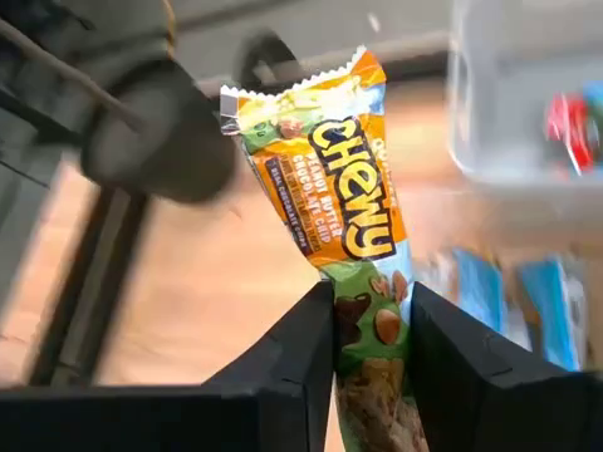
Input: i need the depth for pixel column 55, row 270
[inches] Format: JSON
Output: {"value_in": 18.1}
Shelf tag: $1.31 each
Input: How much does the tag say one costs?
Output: $1.31 each
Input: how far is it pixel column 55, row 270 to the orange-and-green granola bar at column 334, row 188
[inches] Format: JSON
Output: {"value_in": 18.1}
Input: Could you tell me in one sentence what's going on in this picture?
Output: A black gripper holds up a Chewy peanut butter chocolate chip bar above a light wood-coloured surface, with a clear bin and some blue packets blurred behind it.
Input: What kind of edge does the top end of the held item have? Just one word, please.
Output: Serrated
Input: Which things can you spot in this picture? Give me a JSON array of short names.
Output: ["Chewy granola bar", "black gripper fingers", "clear plastic bin", "red item in the bin", "blue packets", "dark cylindrical object", "light wood-coloured surface"]
